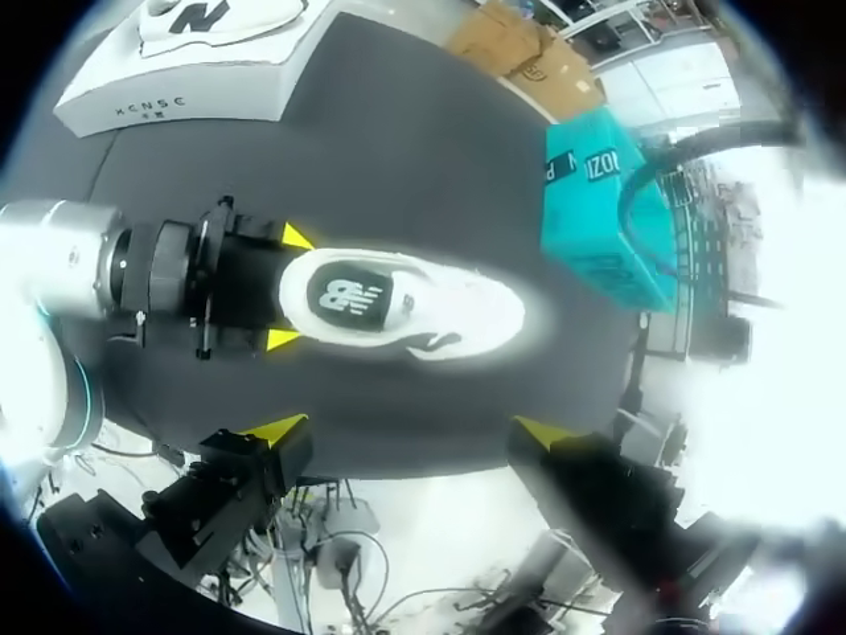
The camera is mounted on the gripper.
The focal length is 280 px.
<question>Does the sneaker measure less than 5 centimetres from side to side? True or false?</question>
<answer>False</answer>
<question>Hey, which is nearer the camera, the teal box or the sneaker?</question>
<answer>The sneaker, I think.</answer>
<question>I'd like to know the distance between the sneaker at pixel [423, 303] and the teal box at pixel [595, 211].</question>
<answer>My estimate is 30.6 centimetres.</answer>
